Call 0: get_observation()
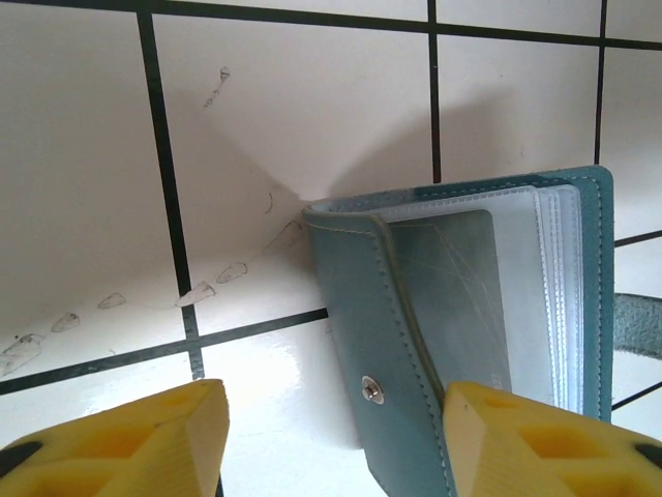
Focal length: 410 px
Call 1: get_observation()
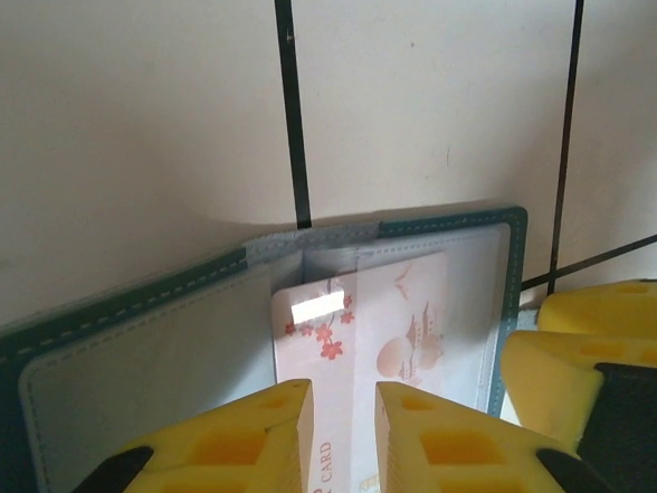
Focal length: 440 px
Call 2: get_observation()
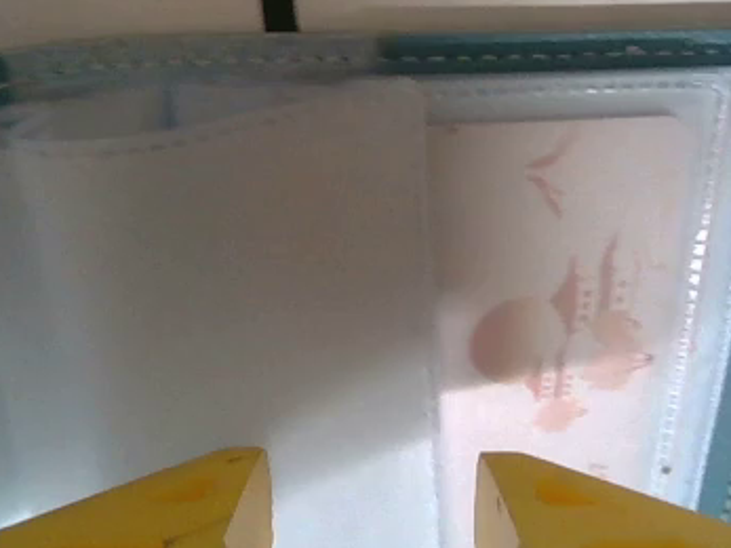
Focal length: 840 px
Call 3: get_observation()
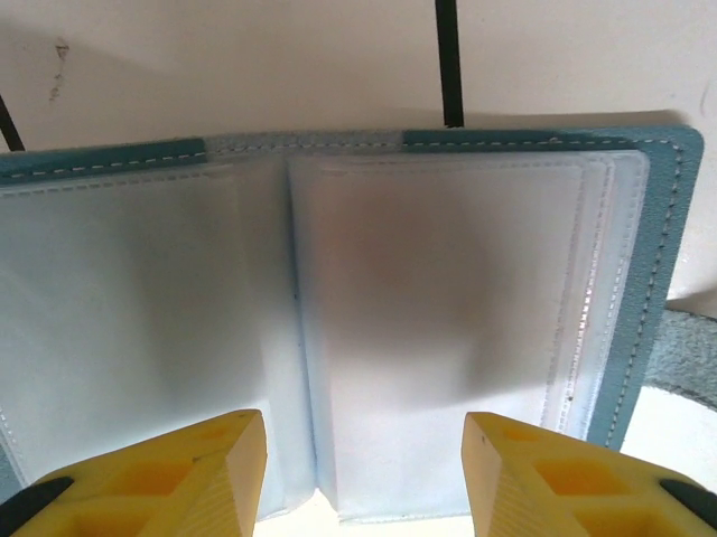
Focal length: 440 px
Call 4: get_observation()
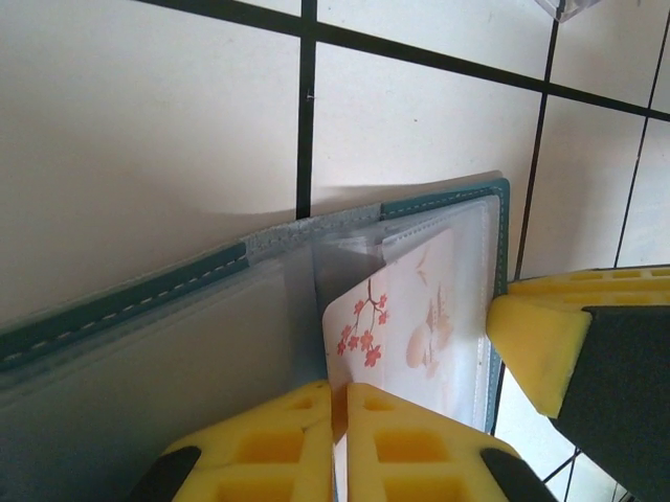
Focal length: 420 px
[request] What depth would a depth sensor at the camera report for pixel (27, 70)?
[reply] Around 6.3 cm.
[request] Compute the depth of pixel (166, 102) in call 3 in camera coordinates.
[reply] Maybe 9.5 cm.
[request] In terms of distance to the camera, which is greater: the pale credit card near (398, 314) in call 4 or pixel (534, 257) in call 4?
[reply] It's pixel (534, 257) in call 4.
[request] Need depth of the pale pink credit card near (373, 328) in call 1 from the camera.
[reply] Estimated at 12.9 cm.
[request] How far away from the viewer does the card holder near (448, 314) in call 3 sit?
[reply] The depth is 9.9 cm.
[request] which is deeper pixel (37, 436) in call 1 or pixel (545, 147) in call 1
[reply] Pixel (545, 147) in call 1, I'd say.
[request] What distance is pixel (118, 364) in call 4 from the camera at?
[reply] That's 7.9 cm.
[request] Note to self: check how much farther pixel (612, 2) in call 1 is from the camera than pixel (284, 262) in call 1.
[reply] Estimated 2.9 cm.
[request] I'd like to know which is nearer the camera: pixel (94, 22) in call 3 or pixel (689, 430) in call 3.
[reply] Looks like pixel (94, 22) in call 3.
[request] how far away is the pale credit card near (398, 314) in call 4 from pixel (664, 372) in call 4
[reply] Around 6.6 cm, point to point.
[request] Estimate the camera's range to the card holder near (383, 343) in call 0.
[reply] It's about 10.4 cm away.
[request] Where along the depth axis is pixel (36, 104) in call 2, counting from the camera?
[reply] About 9.1 cm.
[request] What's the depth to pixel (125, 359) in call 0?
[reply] 12.4 cm.
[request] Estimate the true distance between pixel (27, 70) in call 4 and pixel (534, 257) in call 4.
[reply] ~16.8 cm
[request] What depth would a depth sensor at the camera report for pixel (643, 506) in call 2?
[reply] 7.9 cm.
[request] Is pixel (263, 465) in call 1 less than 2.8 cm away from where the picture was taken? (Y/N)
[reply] N
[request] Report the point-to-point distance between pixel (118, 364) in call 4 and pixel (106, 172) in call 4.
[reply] They're about 3.6 cm apart.
